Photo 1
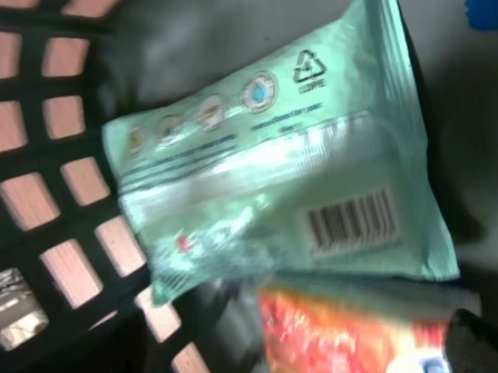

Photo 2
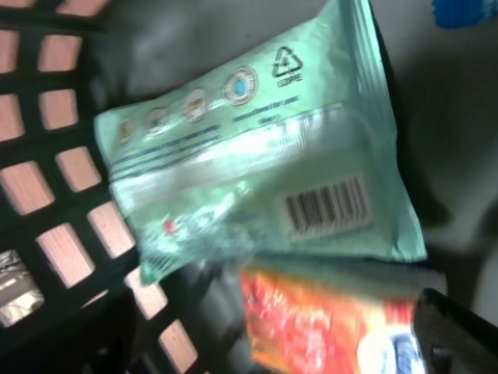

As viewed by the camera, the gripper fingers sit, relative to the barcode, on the left.
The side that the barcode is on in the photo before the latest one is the right.
